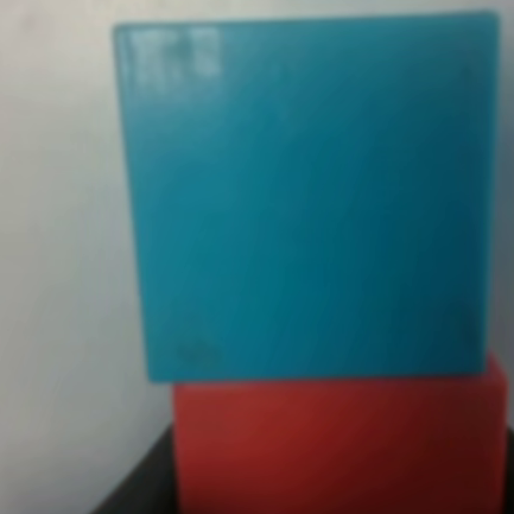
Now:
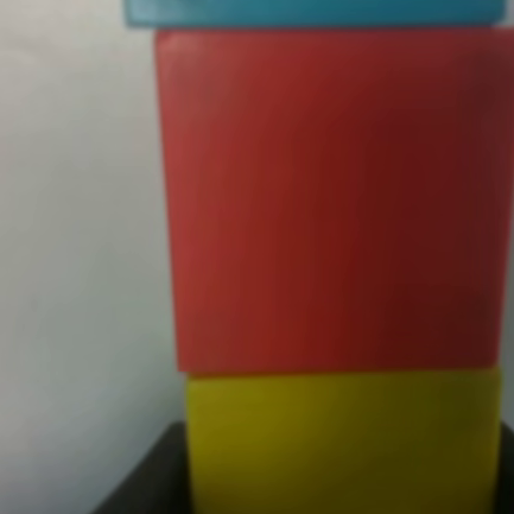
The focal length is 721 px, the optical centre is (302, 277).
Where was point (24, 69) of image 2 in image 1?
[50, 301]
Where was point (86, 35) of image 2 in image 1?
[104, 271]
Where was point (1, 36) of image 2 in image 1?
[29, 275]
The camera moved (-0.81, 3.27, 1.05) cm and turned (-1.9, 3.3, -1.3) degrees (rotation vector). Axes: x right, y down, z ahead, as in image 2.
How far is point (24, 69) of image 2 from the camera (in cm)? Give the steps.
In image 1: (50, 301)
Lens distortion: small
Without the rotation = (50, 301) rotated by (1.9, -3.3, 1.3) degrees = (2, 271)
Disparity in y = 271 - 69 = 202 px
Pixels from centre = 271 - 277 = -6 px
Depth = (focal length * move down - pixels from centre * move ahead) / disparity = (721 * 3.27 - (-6) * 1.05) / 202 = (2357.67 - (-6.3)) / 202 = 2363.97 / 202 = 11.7 cm
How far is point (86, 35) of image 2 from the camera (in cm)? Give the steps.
In image 1: (104, 271)
Lens distortion: small
Without the rotation = (104, 271) rotated by (1.9, -3.3, 1.3) degrees = (59, 242)
Disparity in y = 242 - 35 = 207 px
Pixels from centre = 242 - 277 = -35 px
Depth = (focal length * move down - pixels from centre * move ahead) / disparity = (721 * 3.27 - (-35) * 1.05) / 207 = (2357.67 - (-36.75)) / 207 = 2394.42 / 207 = 11.6 cm
